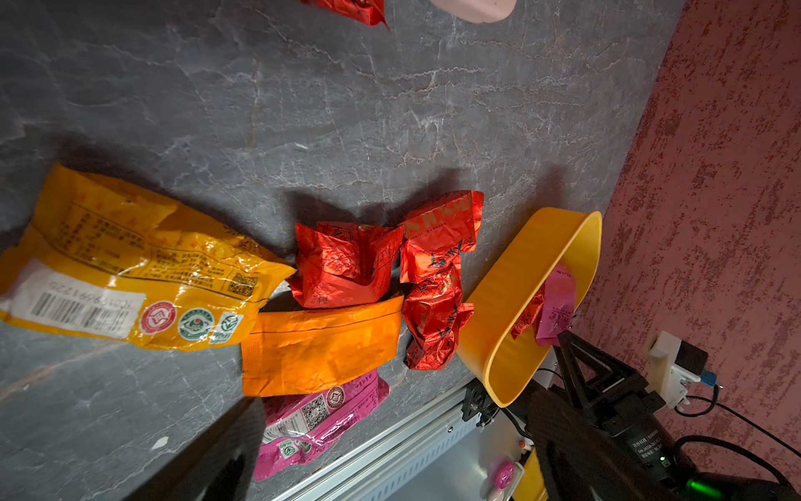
Up or down from the gripper's aim in the wrist cam: how far to the yellow barcode packet at column 123, row 266? No need to be exact. -> 32 millimetres up.
How far away from the fingertips is the pink printed packet at column 560, row 282? No need to be exact. -> 374 millimetres.
I want to know how far the yellow barcode packet at column 123, row 266 is from the camera. No need to be exact. -> 111 millimetres.
How far do I need to slide sideways to line up with the yellow barcode packet at column 123, row 266? No need to be exact. -> 108 millimetres left.
